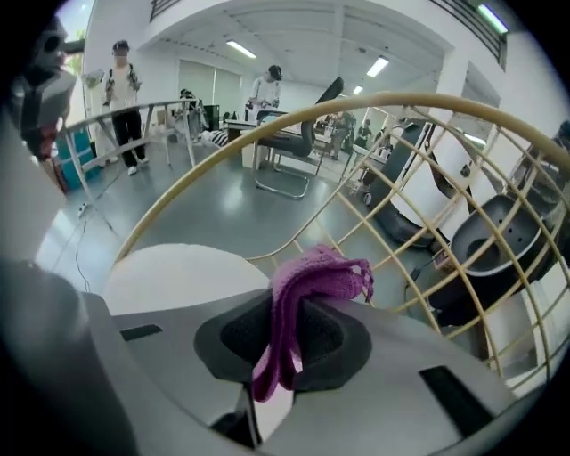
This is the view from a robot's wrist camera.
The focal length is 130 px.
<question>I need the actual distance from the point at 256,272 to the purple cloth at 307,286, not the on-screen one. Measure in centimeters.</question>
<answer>8.7 centimeters</answer>
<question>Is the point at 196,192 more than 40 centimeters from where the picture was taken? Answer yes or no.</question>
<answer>yes</answer>
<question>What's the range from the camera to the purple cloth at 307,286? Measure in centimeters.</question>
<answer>9.5 centimeters</answer>
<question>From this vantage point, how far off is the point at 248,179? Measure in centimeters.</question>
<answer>131.7 centimeters</answer>
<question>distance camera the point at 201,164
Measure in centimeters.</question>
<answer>14.5 centimeters</answer>
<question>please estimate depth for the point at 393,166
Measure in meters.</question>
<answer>1.055 meters</answer>
